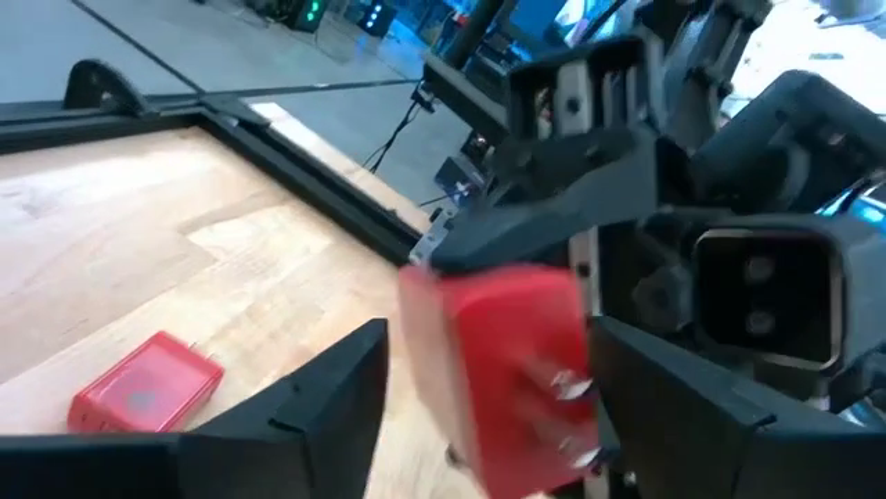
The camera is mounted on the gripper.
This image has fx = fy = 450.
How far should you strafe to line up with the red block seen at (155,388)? left: 0.163 metres
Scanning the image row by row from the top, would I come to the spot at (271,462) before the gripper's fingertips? no
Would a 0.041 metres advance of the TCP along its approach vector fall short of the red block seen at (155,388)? yes
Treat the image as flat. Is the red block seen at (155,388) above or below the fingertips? below
